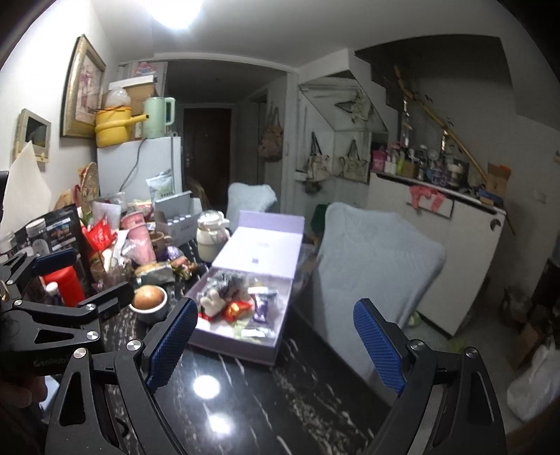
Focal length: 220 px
Measured in 3D, the distance from the box at <242, 345> to the pale cover at <371, 266> is four hundred forty-one millimetres.
Measured in 3D, the distance from the surface at <274, 96> to the surface at <246, 331> is two thousand five hundred fifty-eight millimetres.
Measured in 3D, the distance from the surface at <415, 253> to the surface at <293, 142> is one thousand eight hundred forty-three millimetres.
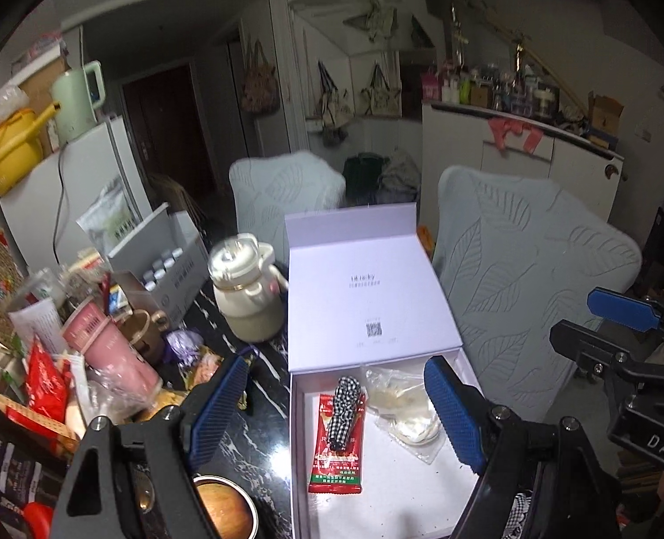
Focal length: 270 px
Measured in 3D, the distance from the pale lilac box at <296, 470> to the cream jug at <247, 289> is two hundred thirty-nine millimetres.
Measured in 3D, the distance from the surface at <356, 329> to the surface at <332, 241> is one hundred seventy-two millimetres.
Measured in 3D, the distance from the surface at <458, 381> to the red sachet at <337, 457> is two hundred forty-four millimetres.
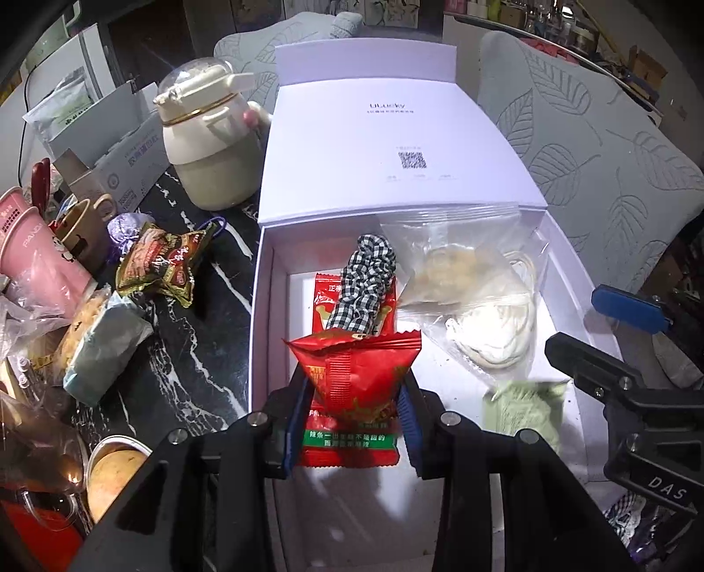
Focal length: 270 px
Measured in 3D, the distance from the red snack packet at <352, 368> to the dark marble table at <207, 316> is one hundred fifty-six millimetres.
Measured in 3D, the distance from the surface at <430, 97> to the pale green sachet at <524, 418> is three hundred five millimetres.
Measured in 3D, the distance from the open white box at <265, 335> to the gold-red snack packet at <160, 265> is one hundred twenty-five millimetres.
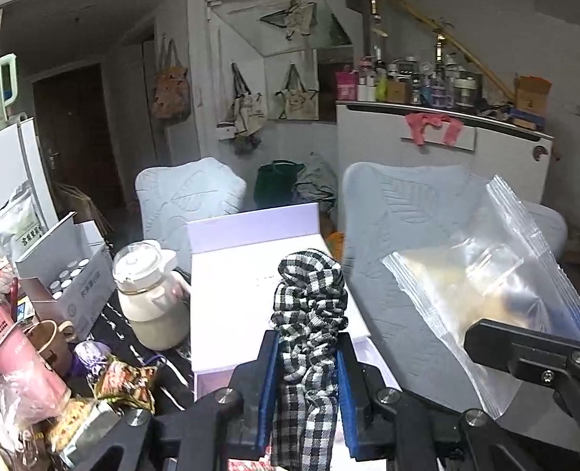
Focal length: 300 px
Measured in 3D, the distance from the open lilac box at <257, 275> to the black-and-white checked scrunchie at <308, 323> is three hundred thirty millimetres.
Measured in 3D, the distance from the surface at <384, 196> to the surface at <287, 52> is two thousand one hundred thirty-two millimetres.
Measured in 3D, the distance from the surface at <297, 392> to the surface at <171, 449> is fifty millimetres.
